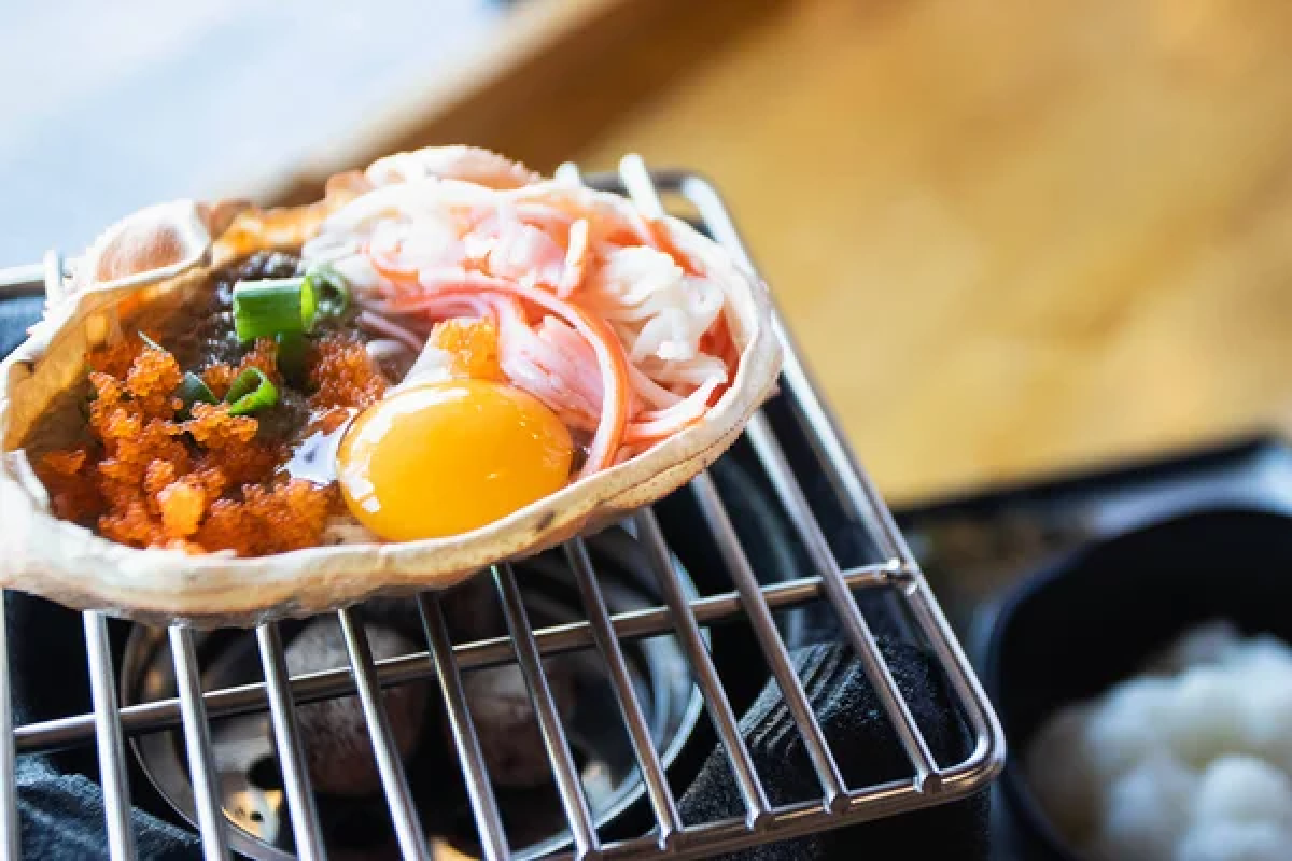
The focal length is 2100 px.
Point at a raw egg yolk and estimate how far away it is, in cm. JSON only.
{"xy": [451, 459], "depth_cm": 31.4}
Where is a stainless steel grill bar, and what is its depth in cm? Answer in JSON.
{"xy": [423, 670], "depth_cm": 32.3}
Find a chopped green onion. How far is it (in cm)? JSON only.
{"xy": [272, 306], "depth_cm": 33.3}
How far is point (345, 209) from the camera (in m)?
0.353
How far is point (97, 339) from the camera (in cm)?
32.5
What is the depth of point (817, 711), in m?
0.319
